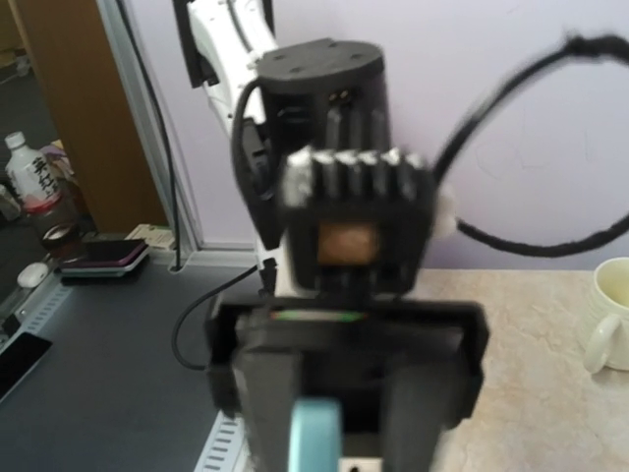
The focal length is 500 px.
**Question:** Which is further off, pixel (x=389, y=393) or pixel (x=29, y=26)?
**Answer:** Pixel (x=29, y=26), it's more distant.

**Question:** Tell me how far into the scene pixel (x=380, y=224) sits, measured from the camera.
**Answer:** 11.2 cm, roughly.

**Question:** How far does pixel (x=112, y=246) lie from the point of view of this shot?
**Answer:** Depth: 77.5 cm.

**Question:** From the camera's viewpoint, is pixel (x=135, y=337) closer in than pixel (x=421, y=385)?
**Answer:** no

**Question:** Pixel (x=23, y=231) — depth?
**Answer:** About 279.8 cm.

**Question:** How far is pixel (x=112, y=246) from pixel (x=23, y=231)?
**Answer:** Around 247.5 cm, point to point.

